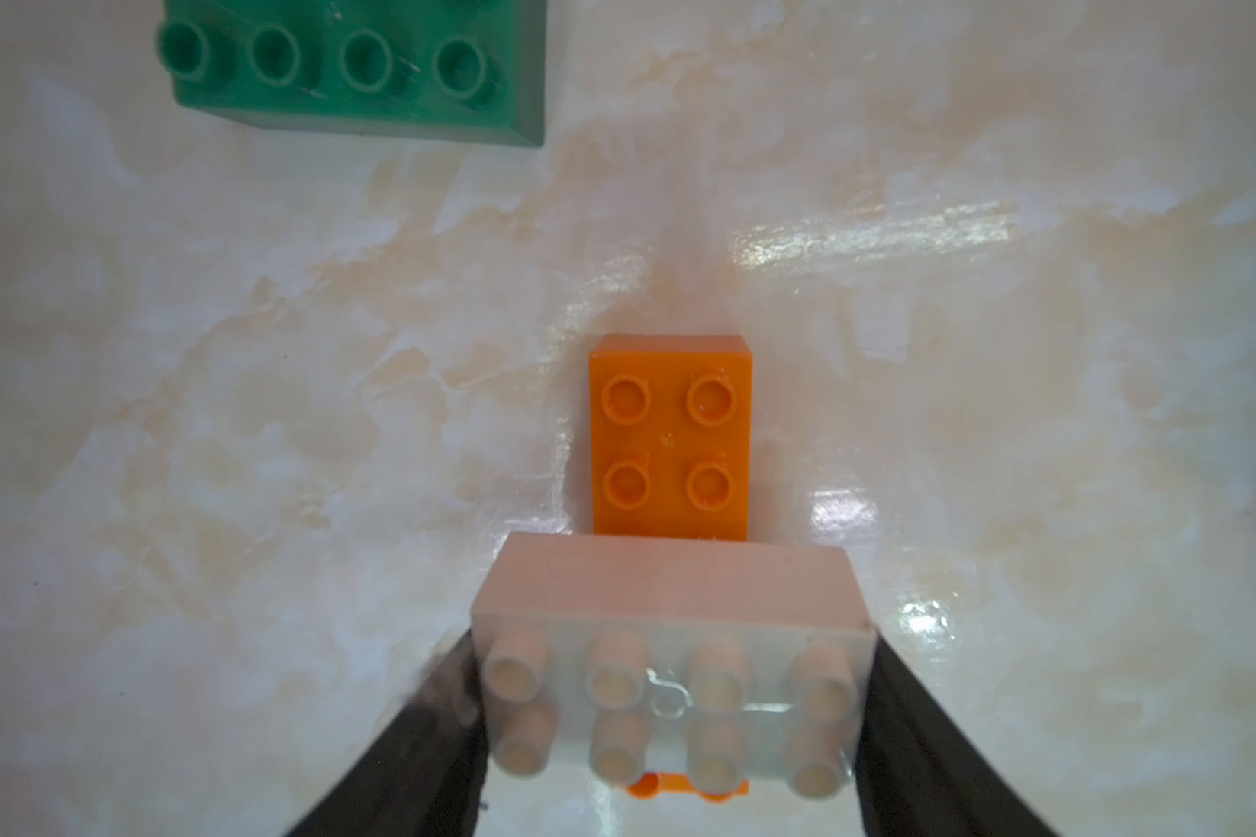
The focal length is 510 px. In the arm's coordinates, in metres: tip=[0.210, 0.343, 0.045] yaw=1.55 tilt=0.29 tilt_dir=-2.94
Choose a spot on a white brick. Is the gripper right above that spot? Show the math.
White brick: at (673, 596)
Where the gripper would land: (662, 660)
Gap right in the image ~ 0.002 m
Gap up in the image ~ 0.021 m
Image right, in the arm's axes = (cos(yaw), sin(yaw)) = (cos(1.55), sin(1.55)) = (0.021, 1.000)
Image up, in the arm's axes = (-sin(yaw), cos(yaw)) = (-1.000, 0.021)
Move = gap right * image right + gap up * image up = 0.002 * (0.021, 1.000) + 0.021 * (-1.000, 0.021) = (-0.021, 0.002) m
New position = tip + move = (0.210, 0.343) + (-0.021, 0.002) = (0.189, 0.345) m
Distance to move = sqrt((-0.021)**2 + 0.002**2) = 0.021 m
Lined up (within 0.02 m)? 0.021 >= 0.02, so no
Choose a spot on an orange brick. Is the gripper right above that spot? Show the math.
Orange brick: at (670, 436)
Where the gripper would land: (662, 660)
Gap right in the image ~ 0.000 m
Gap up in the image ~ 0.037 m
Image right, in the arm's axes = (cos(yaw), sin(yaw)) = (cos(1.55), sin(1.55)) = (0.021, 1.000)
Image up, in the arm's axes = (-sin(yaw), cos(yaw)) = (-1.000, 0.021)
Move = gap right * image right + gap up * image up = 0.000 * (0.021, 1.000) + 0.037 * (-1.000, 0.021) = (-0.037, 0.001) m
New position = tip + move = (0.210, 0.343) + (-0.037, 0.001) = (0.173, 0.344) m
Distance to move = sqrt((-0.037)**2 + 0.001**2) = 0.037 m
Lined up (within 0.02 m)? 0.037 >= 0.02, so no
